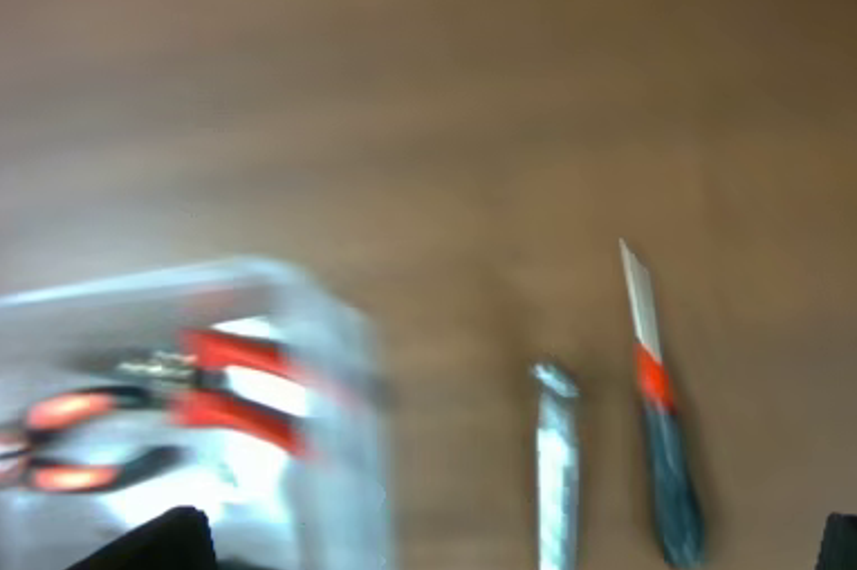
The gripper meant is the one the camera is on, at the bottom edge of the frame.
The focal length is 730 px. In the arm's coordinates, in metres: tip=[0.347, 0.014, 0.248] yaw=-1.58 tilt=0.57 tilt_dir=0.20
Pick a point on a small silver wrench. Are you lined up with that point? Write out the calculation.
Small silver wrench: pixel (557, 438)
Where the gripper would land: (585, 419)
Gap right in the picture: about -0.014 m
Gap up in the picture: about -0.009 m
Picture right, in the arm's axes = (cos(yaw), sin(yaw)) = (cos(-1.58), sin(-1.58)) = (-0.009, -1.000)
Picture up, in the arm's axes = (-sin(yaw), cos(yaw)) = (1.000, -0.009)
Move = gap right * picture right + gap up * picture up = -0.014 * (-0.009, -1.000) + (-0.009) * (1.000, -0.009) = (-0.009, 0.014) m
New position = tip + move = (0.347, 0.014) + (-0.009, 0.014) = (0.338, 0.028) m
Length of the move = sqrt((-0.009)^2 + 0.014^2) = 0.017 m
Lined up (within 0.02 m)? 0.017 < 0.02, so yes
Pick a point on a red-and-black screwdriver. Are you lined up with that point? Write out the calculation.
Red-and-black screwdriver: pixel (671, 485)
Where the gripper would land: (585, 419)
Gap right in the picture: about 0.040 m
Gap up in the picture: about -0.030 m
Picture right, in the arm's axes = (cos(yaw), sin(yaw)) = (cos(-1.58), sin(-1.58)) = (-0.009, -1.000)
Picture up, in the arm's axes = (-sin(yaw), cos(yaw)) = (1.000, -0.009)
Move = gap right * picture right + gap up * picture up = 0.040 * (-0.009, -1.000) + (-0.030) * (1.000, -0.009) = (-0.030, -0.040) m
New position = tip + move = (0.347, 0.014) + (-0.030, -0.040) = (0.317, -0.026) m
Length of the move = sqrt((-0.030)^2 + (-0.040)^2) = 0.050 m
Lined up (within 0.02 m)? 0.050 >= 0.02, so no
